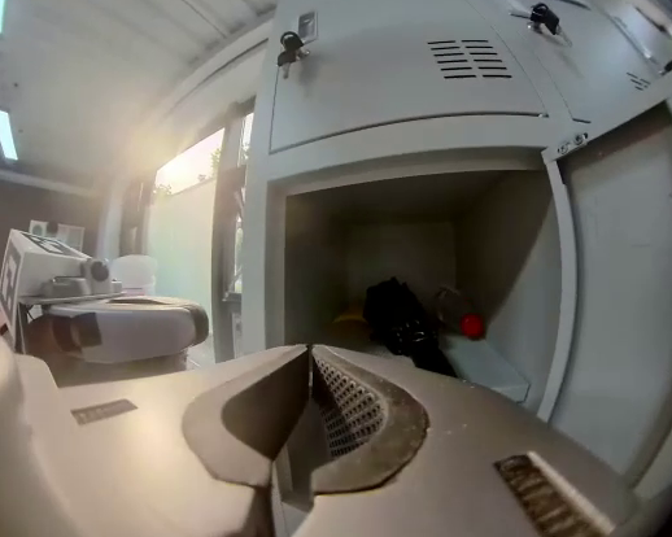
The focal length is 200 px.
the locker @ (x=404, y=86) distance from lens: 13.0 centimetres.
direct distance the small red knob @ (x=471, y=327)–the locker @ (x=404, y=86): 34.2 centimetres.
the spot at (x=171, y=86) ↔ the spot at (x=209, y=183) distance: 102.1 centimetres.
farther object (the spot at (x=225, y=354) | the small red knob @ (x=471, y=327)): The spot at (x=225, y=354).
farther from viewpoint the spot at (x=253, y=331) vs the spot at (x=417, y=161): The spot at (x=253, y=331).
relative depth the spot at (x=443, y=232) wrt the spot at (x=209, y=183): -83.1 centimetres.
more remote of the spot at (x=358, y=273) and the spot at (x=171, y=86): The spot at (x=171, y=86).
